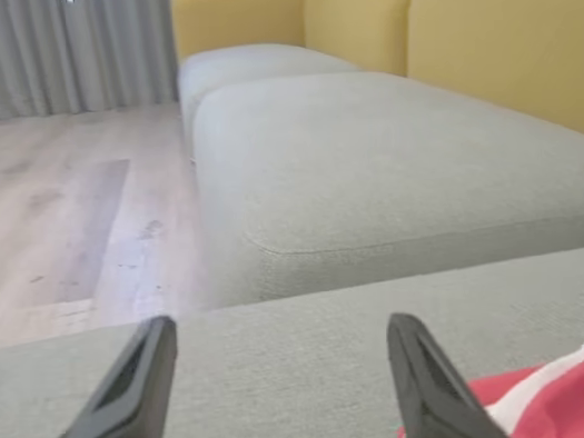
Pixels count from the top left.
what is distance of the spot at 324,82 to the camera 1.29 meters
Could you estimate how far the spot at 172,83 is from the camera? 3.48 meters
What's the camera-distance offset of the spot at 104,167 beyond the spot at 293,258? 1.63 meters
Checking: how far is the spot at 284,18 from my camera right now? 2.63 meters
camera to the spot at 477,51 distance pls 1.19 meters
